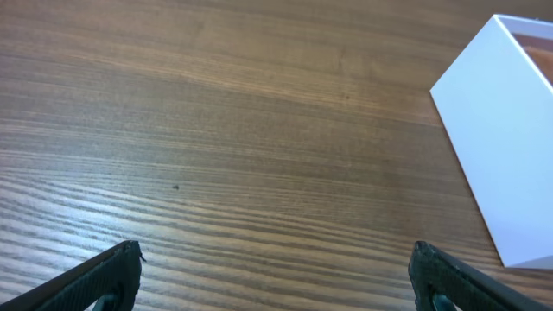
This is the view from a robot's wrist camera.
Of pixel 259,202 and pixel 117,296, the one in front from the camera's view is pixel 117,296.
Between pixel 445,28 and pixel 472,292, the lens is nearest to pixel 472,292.
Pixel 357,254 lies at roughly 20 cm from the camera.
